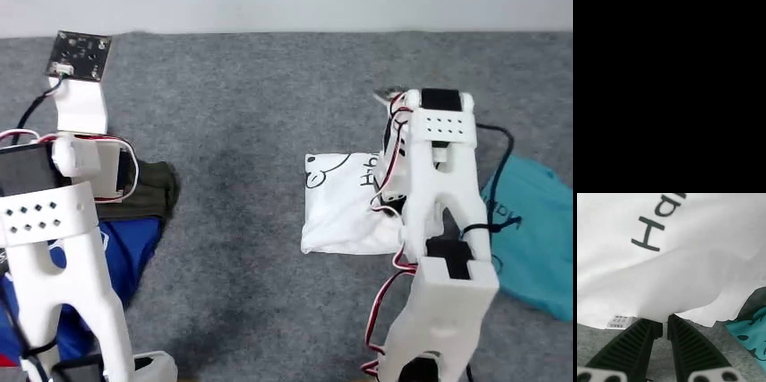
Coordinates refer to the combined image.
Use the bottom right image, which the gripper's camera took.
### Depth difference? the point at (765, 332) vs. the point at (635, 352). Roughly is fine.
about 3 inches

### The point at (752, 358) or the point at (707, 357), which one's closer?
the point at (707, 357)

### Say the depth of the point at (751, 302). Roughly is fine.
about 7 inches

### Could you estimate how far the point at (762, 362) is from the camera? Roughly is fine.
about 8 inches

### Is it more than 3 inches from the camera to the point at (699, 336)? Return a boolean.
true

